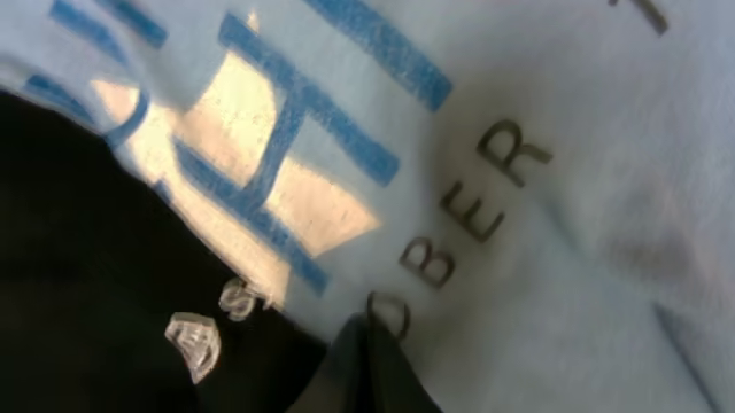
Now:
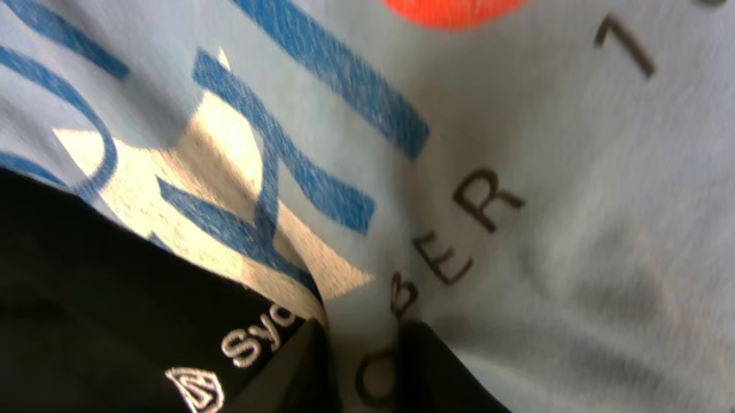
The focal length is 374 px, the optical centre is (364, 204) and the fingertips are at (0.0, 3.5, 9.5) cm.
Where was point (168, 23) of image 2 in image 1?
out of view
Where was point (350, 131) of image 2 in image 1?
[380, 87]
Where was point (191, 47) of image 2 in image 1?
[221, 11]
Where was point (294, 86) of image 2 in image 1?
[332, 48]
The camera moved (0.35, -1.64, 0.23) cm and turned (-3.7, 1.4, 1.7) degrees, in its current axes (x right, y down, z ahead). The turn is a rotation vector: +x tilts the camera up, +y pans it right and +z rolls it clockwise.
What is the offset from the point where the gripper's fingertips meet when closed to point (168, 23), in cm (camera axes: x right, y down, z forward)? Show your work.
Same point in image 1: out of view, so can't triangulate
Estimated depth ≈ 8.8 cm
Right of the camera = (x − centre x) × depth ÷ focal length = (168 − 364) × 8.8 ÷ 374 = -4.6 cm
Down from the camera = (y − centre y) × depth ÷ focal length = (23 − 204) × 8.8 ÷ 374 = -4.3 cm
From the fingertips = (right, down, depth) − fingertips = (-4.6, -4.3, 8.8) − (0.0, 3.5, 9.5) = (-4.6, -7.8, -0.7) cm
Between the fingers? no
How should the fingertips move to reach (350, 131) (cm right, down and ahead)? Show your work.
Same point in image 1: (380, 87)
Lens distortion: small
Without the rotation = (380, 87) rotated by (3.7, -1.4, -1.7) degrees = (367, 60)
Disparity in y = 60 − 131 = -71 px
Pixels from centre = 60 − 204 = -144 px
Depth = (focal length × move down − pixels from centre × move ahead) ÷ disparity = (374 × (-1.64) − (-144) × 0.23) ÷ (-71) = (-613.36 − (-33.12)) ÷ (-71) = -580.24 ÷ (-71) = 8.2 cm
Right of the camera = (x − centre x) × depth ÷ focal length = (350 − 364) × 8.2 ÷ 374 = -0.3 cm
Down from the camera = (y − centre y) × depth ÷ focal length = (131 − 204) × 8.2 ÷ 374 = -1.6 cm
From the fingertips = (right, down, depth) − fingertips = (-0.3, -1.6, 8.2) − (0.0, 3.5, 9.5) = (-0.3, -5.1, -1.3) cm
Between the fingers? no
